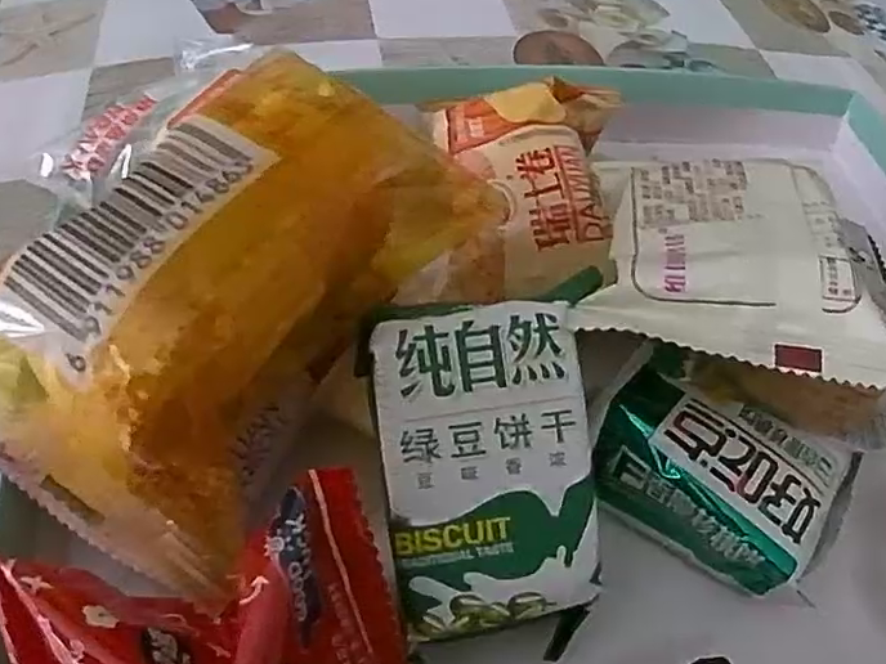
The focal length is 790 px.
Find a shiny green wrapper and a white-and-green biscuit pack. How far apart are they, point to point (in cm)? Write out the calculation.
Shiny green wrapper: pixel (724, 493), depth ≈ 15.8 cm
White-and-green biscuit pack: pixel (491, 472), depth ≈ 15.0 cm
Gap across the image ≈ 5.5 cm
Depth gap = 15.8 - 15.0 = 0.8 cm
Total distance = sqrt(gap across the image^2 + depth gap^2) = sqrt(5.5^2 + 0.8^2) = 5.6 cm
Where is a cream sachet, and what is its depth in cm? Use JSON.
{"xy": [730, 267], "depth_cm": 13.9}
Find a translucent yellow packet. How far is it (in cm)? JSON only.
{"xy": [213, 318], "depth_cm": 11.9}
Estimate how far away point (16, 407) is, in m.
0.123
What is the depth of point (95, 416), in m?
0.120
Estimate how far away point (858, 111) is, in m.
0.248
